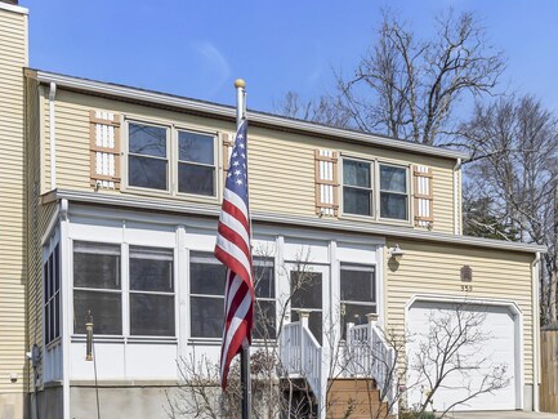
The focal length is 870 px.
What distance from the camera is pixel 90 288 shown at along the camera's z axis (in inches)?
524

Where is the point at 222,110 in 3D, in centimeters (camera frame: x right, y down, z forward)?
(-112, -195, 1708)

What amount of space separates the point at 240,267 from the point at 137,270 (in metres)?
7.54

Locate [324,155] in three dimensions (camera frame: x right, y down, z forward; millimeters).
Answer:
(948, -1137, 18230)

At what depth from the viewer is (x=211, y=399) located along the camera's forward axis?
13.7 metres

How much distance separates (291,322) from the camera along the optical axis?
1457cm

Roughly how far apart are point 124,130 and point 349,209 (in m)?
5.08

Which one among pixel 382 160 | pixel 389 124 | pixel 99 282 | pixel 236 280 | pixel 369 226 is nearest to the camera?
pixel 236 280

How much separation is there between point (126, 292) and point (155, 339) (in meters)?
0.88

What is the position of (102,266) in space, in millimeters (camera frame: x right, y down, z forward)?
(-2748, 883, 13463)

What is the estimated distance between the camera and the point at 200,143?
55.4 ft

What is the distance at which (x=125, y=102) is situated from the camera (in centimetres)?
1619

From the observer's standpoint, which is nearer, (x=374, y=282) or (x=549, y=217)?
(x=374, y=282)

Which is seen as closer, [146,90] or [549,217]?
[146,90]

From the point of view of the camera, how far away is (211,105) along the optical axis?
16875 mm

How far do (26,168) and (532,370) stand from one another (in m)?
10.8

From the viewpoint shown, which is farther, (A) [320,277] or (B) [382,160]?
(B) [382,160]

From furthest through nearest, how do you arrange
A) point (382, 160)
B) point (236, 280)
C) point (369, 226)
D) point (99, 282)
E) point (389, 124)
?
point (389, 124)
point (382, 160)
point (369, 226)
point (99, 282)
point (236, 280)

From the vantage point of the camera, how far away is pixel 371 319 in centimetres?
1386

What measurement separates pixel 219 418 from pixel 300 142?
260 inches

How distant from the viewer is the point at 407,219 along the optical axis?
1889 centimetres

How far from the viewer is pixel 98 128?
16.0 m

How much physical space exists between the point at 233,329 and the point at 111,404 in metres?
7.34
